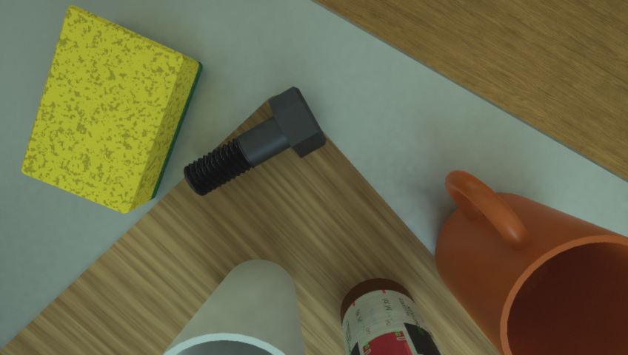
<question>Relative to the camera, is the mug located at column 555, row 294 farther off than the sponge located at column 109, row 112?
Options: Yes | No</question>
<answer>Yes</answer>
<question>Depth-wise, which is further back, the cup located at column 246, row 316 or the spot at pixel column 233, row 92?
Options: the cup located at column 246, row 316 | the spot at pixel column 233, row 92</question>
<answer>the spot at pixel column 233, row 92</answer>
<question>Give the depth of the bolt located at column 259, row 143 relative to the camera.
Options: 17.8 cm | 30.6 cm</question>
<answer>17.8 cm</answer>
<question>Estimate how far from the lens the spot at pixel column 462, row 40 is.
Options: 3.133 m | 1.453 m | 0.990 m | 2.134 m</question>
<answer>0.990 m</answer>
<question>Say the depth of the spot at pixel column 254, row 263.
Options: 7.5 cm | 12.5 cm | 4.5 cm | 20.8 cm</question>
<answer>20.8 cm</answer>
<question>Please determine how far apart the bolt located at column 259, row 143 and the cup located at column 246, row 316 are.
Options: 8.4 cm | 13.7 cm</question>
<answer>8.4 cm</answer>
